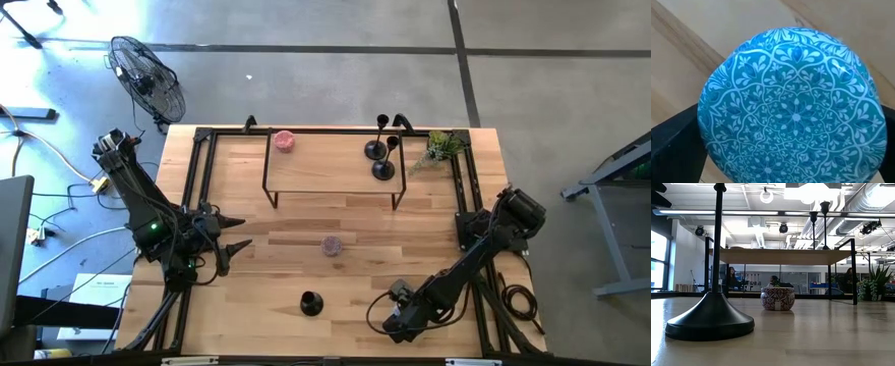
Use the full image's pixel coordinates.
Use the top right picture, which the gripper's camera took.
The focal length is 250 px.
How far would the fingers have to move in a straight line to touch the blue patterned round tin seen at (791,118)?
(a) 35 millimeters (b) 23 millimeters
(a) 35 millimeters
